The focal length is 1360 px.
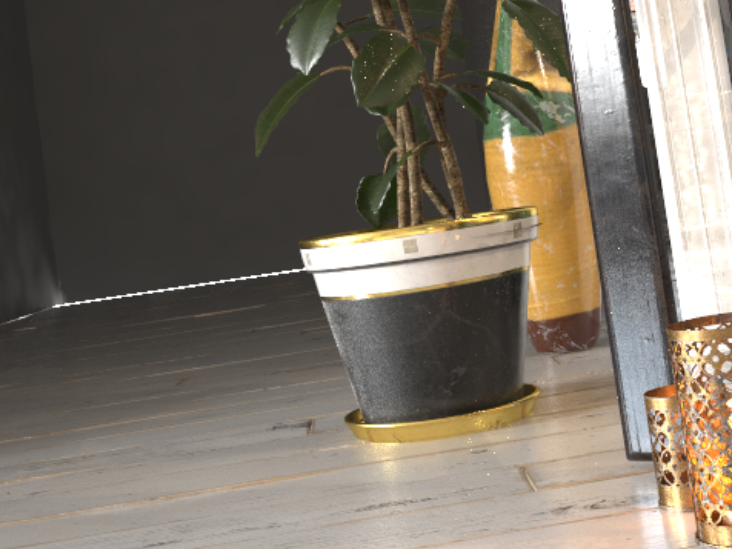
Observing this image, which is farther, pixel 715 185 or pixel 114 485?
pixel 114 485

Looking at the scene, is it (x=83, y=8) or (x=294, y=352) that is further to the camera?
(x=83, y=8)

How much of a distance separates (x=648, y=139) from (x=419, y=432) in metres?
0.63

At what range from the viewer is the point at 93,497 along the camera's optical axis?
6.23 feet

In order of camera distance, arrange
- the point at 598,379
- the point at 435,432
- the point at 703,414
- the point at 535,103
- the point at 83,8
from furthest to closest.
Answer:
1. the point at 83,8
2. the point at 535,103
3. the point at 598,379
4. the point at 435,432
5. the point at 703,414

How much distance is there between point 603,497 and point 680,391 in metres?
0.28

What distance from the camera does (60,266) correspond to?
845 cm

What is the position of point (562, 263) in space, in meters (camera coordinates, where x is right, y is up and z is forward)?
(0.37, 0.02, 2.55)

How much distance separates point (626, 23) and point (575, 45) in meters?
0.07

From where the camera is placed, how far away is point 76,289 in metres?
8.46

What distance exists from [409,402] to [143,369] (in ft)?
5.75

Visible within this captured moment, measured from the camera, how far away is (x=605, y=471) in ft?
5.06

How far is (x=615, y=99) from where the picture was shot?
1.47 metres

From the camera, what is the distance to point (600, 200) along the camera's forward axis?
4.93ft

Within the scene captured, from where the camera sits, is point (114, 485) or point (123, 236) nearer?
point (114, 485)

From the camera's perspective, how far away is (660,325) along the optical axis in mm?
1473

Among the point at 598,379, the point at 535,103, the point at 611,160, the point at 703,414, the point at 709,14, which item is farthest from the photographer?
the point at 535,103

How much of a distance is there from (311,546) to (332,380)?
1329mm

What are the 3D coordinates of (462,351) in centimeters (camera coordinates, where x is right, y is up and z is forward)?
(13, -11, 191)

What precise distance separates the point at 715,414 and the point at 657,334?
237 millimetres

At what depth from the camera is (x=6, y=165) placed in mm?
7522

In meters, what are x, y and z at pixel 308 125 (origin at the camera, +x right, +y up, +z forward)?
(-0.36, 0.92, 8.43)

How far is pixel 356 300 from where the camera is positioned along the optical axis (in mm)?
1927
